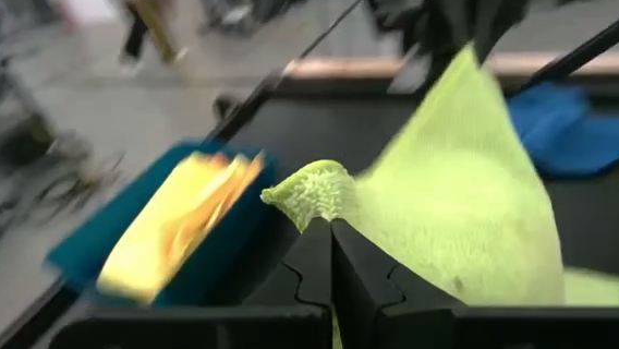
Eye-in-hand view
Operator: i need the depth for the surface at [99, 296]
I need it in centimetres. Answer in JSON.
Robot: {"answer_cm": 38.2}
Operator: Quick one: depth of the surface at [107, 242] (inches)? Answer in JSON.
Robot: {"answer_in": 18.1}
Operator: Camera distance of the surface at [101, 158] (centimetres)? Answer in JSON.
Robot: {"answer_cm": 247.7}
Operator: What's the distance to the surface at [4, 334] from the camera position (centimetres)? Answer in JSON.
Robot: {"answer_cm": 38.6}
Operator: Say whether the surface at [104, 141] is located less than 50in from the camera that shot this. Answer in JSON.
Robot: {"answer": false}
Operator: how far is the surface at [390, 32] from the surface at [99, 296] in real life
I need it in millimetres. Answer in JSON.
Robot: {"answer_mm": 417}
